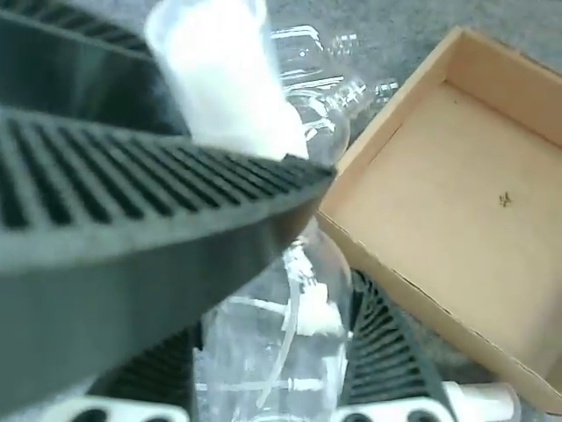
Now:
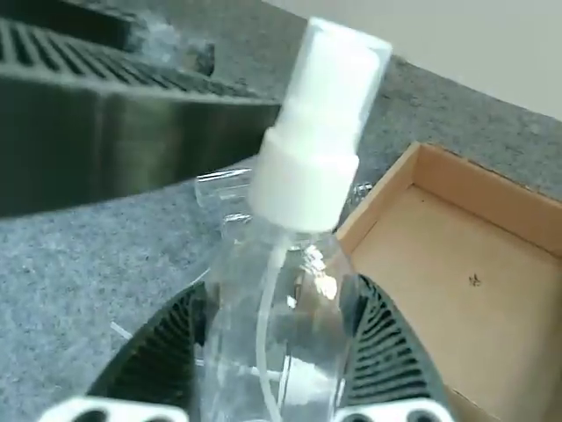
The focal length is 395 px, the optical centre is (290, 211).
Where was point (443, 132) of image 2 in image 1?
[488, 12]
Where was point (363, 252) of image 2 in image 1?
[380, 165]
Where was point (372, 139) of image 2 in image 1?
[401, 20]
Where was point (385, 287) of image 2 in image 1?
[403, 206]
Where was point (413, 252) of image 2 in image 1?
[438, 166]
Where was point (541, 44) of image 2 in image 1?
out of view
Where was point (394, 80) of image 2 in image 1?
out of view
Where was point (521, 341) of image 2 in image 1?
[550, 270]
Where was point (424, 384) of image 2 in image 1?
on the gripper
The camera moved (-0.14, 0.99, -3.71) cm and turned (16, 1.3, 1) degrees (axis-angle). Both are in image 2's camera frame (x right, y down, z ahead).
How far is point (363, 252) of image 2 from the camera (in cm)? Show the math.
Same point in image 1: (380, 165)
Lens distortion: small
Corrected for the turn = (380, 165) rotated by (-16, -1.3, -1) degrees = (371, 275)
Parallax in y = 275 - 252 = 23 px
Pixels from centre = 275 - 211 = 64 px
Depth = (focal length * move down - pixels from centre * move ahead) / parallax = (395 * 0.99 - 64 * (-3.71)) / 23 = (391.05 - (-237.44)) / 23 = 628.49 / 23 = 27.3 cm
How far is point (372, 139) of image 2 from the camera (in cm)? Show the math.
Same point in image 1: (401, 20)
Lens distortion: small
Corrected for the turn = (401, 20) rotated by (-16, -1.3, -1) degrees = (380, 142)
Parallax in x = 380 - 372 = 8 px, too small to triangulate
Depth ~ 35.9 cm
